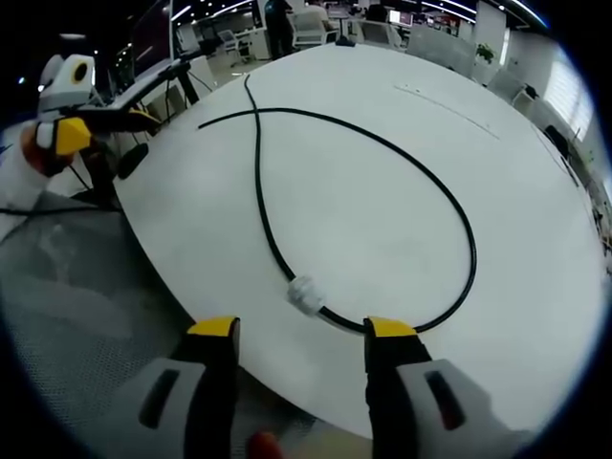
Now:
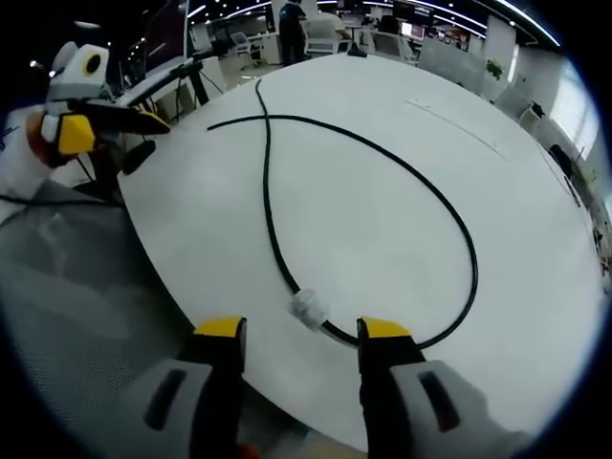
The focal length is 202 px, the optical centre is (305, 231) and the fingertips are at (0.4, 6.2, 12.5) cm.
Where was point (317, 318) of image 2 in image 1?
[314, 305]
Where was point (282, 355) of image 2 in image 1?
[280, 343]
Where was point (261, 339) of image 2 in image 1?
[258, 329]
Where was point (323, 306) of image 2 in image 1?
[319, 292]
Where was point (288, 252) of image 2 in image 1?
[282, 241]
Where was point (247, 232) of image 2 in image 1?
[241, 226]
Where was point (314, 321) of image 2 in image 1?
[310, 308]
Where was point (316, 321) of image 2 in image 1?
[313, 308]
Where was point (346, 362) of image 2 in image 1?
[345, 348]
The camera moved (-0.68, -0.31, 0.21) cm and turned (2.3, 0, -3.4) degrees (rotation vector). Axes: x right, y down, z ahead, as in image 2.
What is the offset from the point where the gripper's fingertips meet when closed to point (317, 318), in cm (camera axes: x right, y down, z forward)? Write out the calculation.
Same point in image 1: (314, 305)
Lens distortion: small
Corrected for the turn = (314, 305) rotated by (-2.3, 0, 3.4) degrees = (309, 315)
Parallax in x = 309 − 317 = -8 px, too small to triangulate
Estimated depth ≈ 14.9 cm
Right of the camera ≈ 1.0 cm
Down from the camera ≈ 7.0 cm
From the fingertips = (right, down, depth) − fingertips = (1.0, 7.0, 14.9) − (0.4, 6.2, 12.5) = (0.6, 0.8, 2.4) cm
Between the fingers? no
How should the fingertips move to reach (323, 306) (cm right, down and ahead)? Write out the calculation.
Same point in image 1: (319, 292)
Lens distortion: small
Corrected for the turn = (319, 292) rotated by (-2.3, 0, 3.4) degrees = (315, 302)
Parallax in x = 315 − 323 = -8 px, too small to triangulate
Estimated depth ≈ 16.0 cm
Right of the camera ≈ 1.5 cm
Down from the camera ≈ 6.3 cm
From the fingertips = (right, down, depth) − fingertips = (1.5, 6.3, 16.0) − (0.4, 6.2, 12.5) = (1.1, 0.1, 3.5) cm
Between the fingers? no
